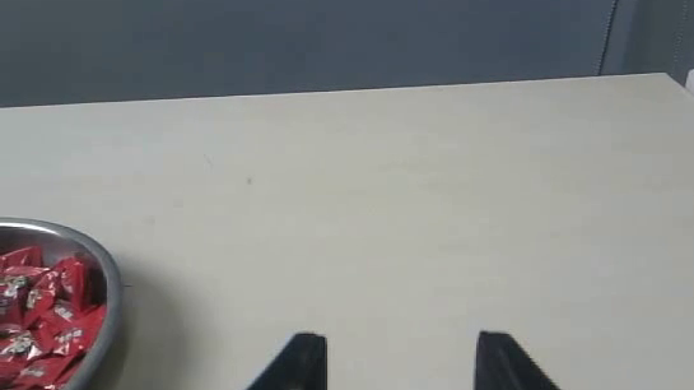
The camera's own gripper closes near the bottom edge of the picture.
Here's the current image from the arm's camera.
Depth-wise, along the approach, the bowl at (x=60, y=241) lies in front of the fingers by 269 millimeters.
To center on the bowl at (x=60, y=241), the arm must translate left.
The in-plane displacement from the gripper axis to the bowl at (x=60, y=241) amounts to 215 millimeters left and 87 millimeters down.
